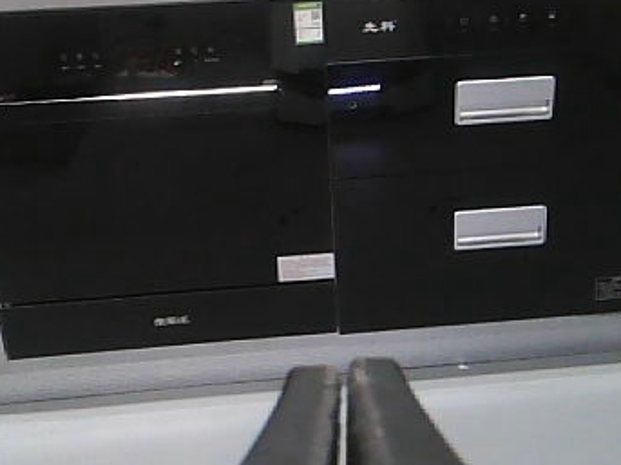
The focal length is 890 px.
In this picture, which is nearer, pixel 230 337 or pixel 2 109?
pixel 2 109

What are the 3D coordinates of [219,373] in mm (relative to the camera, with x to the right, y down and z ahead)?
(-168, 261, 1676)

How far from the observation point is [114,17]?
1356mm

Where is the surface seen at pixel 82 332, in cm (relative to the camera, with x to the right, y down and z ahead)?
(-40.1, 17.5, 160.0)

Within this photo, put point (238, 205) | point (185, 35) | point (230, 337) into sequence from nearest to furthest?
1. point (185, 35)
2. point (238, 205)
3. point (230, 337)

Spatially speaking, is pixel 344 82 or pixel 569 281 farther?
pixel 569 281

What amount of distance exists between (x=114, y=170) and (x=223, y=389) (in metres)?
0.47

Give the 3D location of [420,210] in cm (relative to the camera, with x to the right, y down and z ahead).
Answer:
(19.0, -3.7, 154.1)

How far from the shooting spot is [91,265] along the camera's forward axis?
1539mm

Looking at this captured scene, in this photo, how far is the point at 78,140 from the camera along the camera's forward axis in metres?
1.43

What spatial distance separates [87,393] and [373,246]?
0.59 m

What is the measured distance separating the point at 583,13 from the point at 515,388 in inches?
26.80

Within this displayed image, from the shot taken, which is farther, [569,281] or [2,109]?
[569,281]

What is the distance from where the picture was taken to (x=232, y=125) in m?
1.44

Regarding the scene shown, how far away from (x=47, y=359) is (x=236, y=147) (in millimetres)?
527

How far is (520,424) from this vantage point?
1.55 meters

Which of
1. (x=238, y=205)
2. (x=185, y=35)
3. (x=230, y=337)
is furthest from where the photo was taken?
(x=230, y=337)

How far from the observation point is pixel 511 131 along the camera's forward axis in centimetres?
148.4

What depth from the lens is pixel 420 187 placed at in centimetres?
152.0

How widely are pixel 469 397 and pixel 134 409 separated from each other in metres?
0.60

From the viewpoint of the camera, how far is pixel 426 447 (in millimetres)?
94

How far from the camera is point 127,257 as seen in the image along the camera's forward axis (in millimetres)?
1537

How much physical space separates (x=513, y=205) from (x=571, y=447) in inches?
16.30
